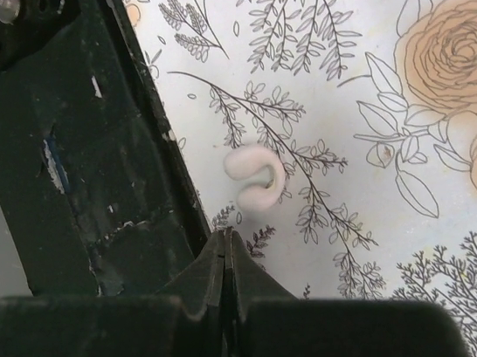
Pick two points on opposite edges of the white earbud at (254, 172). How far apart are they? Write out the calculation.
Real size ~ 2.8 cm
Endpoints: (245, 145), (268, 208)
Apparent size = sqrt((268 - 245)**2 + (208 - 145)**2) = 67 px
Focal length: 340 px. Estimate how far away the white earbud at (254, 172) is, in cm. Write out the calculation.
Distance = focal length * real size / apparent size = 340 * 2.8 / 67 = 14.2 cm
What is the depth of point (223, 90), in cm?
14.7
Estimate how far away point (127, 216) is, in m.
0.18
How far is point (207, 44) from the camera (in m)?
0.15
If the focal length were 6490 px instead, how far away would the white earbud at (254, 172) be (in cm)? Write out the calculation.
Distance = focal length * real size / apparent size = 6490 * 2.8 / 67 = 271.2 cm
